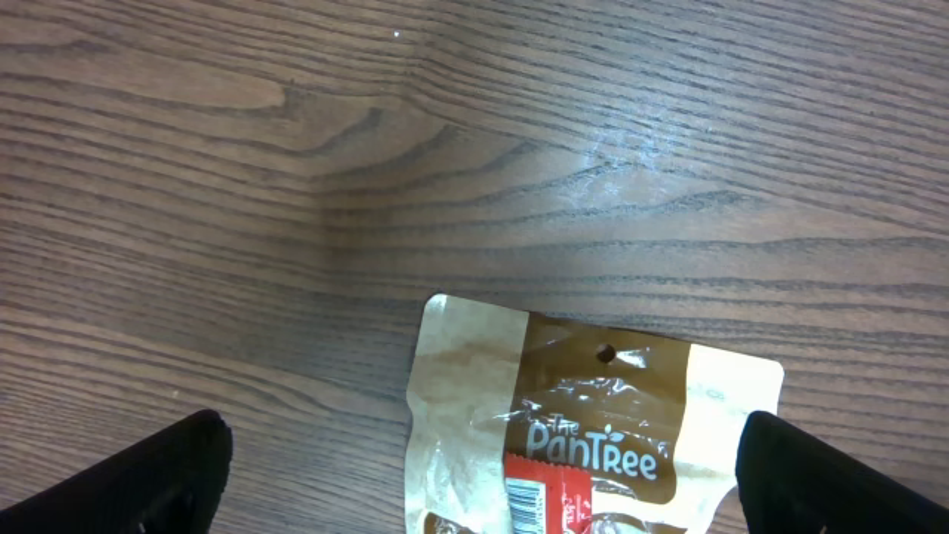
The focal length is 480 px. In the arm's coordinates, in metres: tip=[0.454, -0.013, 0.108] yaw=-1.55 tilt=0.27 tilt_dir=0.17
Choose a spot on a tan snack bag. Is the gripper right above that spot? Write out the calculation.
Tan snack bag: pixel (617, 402)
Where the gripper would land: (485, 300)
Error right in the picture ≈ 0.054 m
Error up in the picture ≈ -0.037 m
Picture right, in the arm's axes = (cos(yaw), sin(yaw)) = (cos(-1.55), sin(-1.55)) = (0.021, -1.000)
Picture up, in the arm's axes = (-sin(yaw), cos(yaw)) = (1.000, 0.021)
Move = error right × picture right + error up × picture up = 0.054 × (0.021, -1.000) + (-0.037) × (1.000, 0.021) = (-0.036, -0.055) m
Goal = tip + move = (0.454, -0.013) + (-0.036, -0.055) = (0.418, -0.068) m
Distance to move = √((-0.036)² + (-0.055)²) = 0.066 m
Lined up (within 0.02 m)? 0.066 ≥ 0.02, so no
